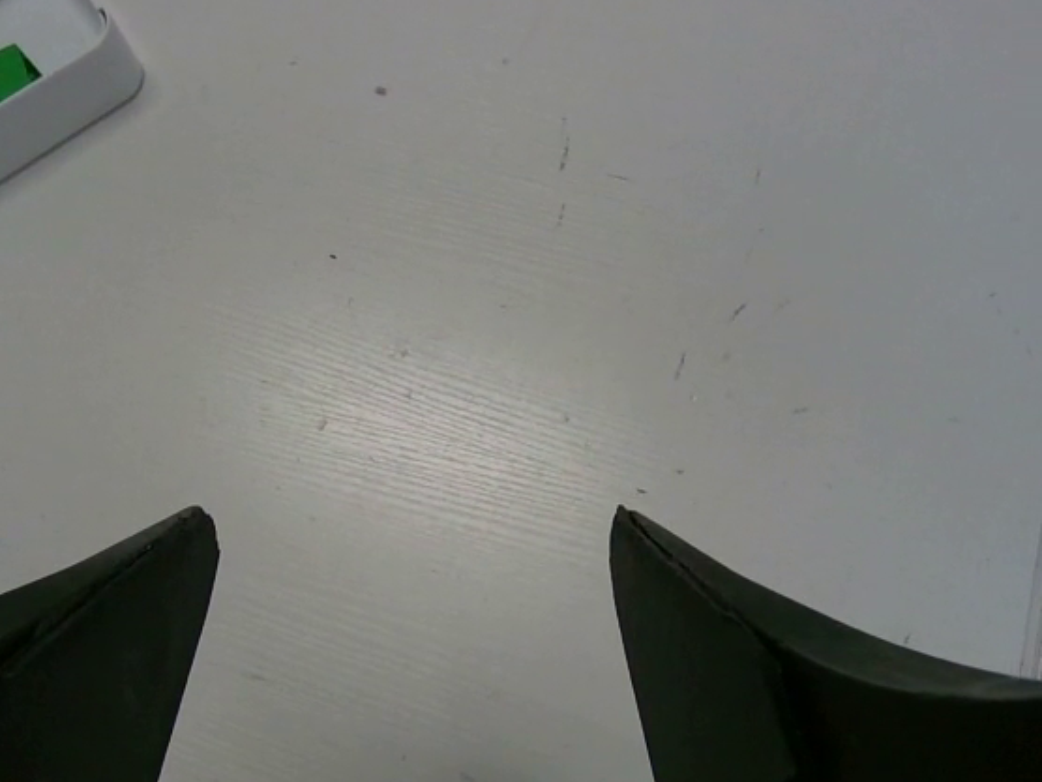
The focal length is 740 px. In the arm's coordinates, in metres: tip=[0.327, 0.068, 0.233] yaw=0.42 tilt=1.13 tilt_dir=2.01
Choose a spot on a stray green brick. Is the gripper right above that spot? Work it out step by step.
Stray green brick: at (12, 72)
Going straight down, the gripper lands at: (450, 585)
Gap right in the image ≈ -0.235 m
Gap up in the image ≈ 0.266 m
Image right, in the arm's axes = (cos(yaw), sin(yaw)) = (cos(0.42), sin(0.42)) = (0.913, 0.408)
Image up, in the arm's axes = (-sin(yaw), cos(yaw)) = (-0.408, 0.913)
Move = gap right × image right + gap up × image up = -0.235 × (0.913, 0.408) + 0.266 × (-0.408, 0.913) = (-0.323, 0.147) m
New position = tip + move = (0.327, 0.068) + (-0.323, 0.147) = (0.004, 0.215) m
Length of the move = √((-0.323)² + 0.147²) = 0.355 m
Lined up (within 0.02 m)? 0.355 ≥ 0.02, so no
